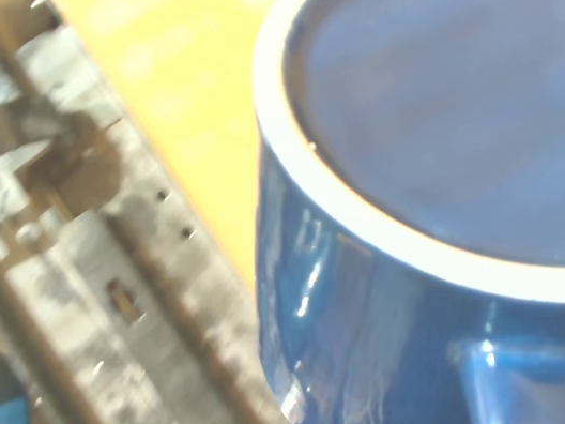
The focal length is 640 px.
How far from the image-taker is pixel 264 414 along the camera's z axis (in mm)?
284

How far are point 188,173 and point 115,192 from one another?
8.2 centimetres

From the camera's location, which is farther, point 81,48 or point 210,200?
point 81,48

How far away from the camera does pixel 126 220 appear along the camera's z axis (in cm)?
29.1

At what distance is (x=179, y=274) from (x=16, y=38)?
129 mm

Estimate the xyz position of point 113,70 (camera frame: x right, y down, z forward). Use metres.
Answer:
(-0.058, -0.049, 0.225)

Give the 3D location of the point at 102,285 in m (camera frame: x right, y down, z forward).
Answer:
(-0.077, 0.031, 0.279)

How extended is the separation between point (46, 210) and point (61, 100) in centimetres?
5.0

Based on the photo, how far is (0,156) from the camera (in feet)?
0.842

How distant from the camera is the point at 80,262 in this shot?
0.279 m

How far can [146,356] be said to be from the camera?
0.278 m

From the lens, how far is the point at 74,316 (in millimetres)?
284

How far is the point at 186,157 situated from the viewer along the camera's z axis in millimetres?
222

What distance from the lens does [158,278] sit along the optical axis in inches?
11.31

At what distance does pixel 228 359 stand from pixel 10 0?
0.188 metres
